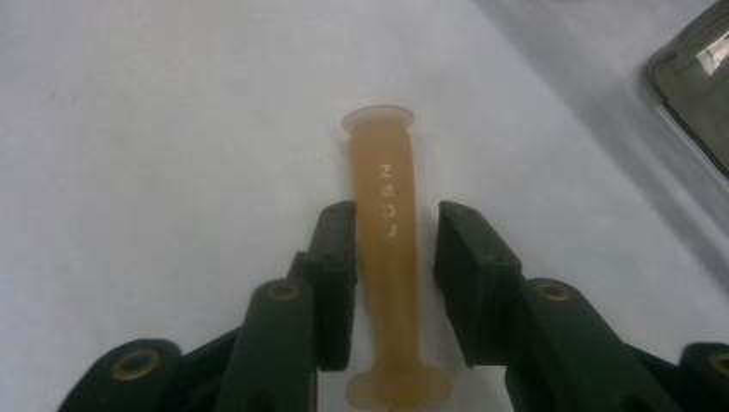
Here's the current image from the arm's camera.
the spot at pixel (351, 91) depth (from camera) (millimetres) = 124
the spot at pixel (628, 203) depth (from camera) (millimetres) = 115
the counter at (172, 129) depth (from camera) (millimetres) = 123
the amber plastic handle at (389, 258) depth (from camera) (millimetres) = 89
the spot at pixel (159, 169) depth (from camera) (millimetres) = 120
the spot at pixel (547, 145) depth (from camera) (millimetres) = 119
